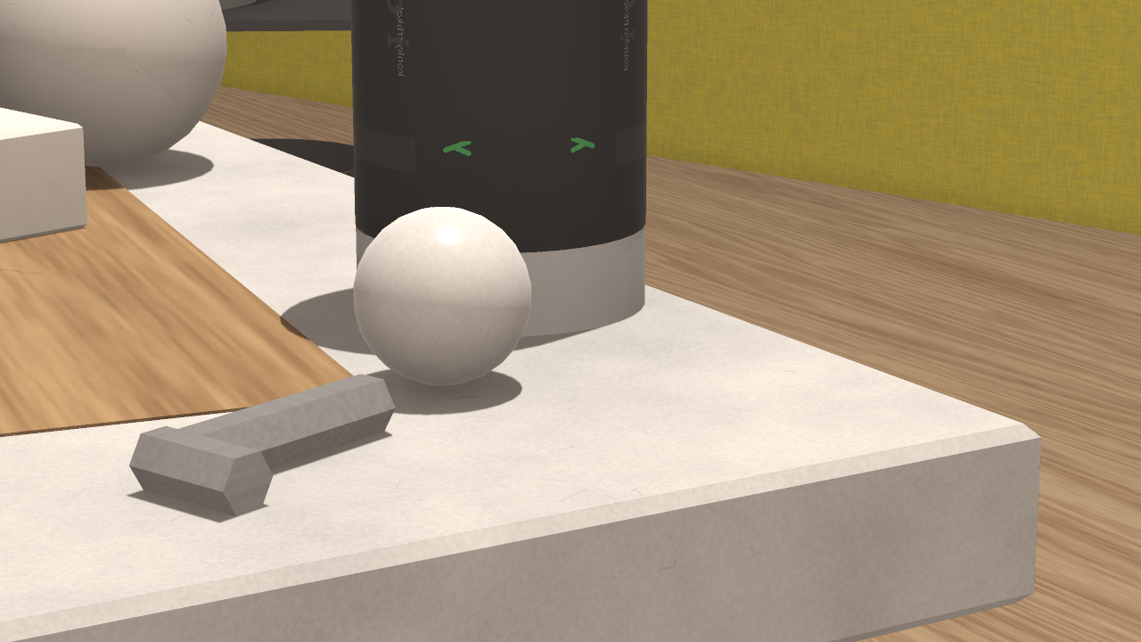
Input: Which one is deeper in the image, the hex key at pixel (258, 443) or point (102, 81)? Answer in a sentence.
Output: Comparing point (102, 81) with the hex key at pixel (258, 443), the object at greater depth is point (102, 81).
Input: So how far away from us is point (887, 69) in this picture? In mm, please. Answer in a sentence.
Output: From where the picture was taken, point (887, 69) is about 3915 mm away.
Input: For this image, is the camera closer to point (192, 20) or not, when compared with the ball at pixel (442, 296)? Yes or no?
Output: no
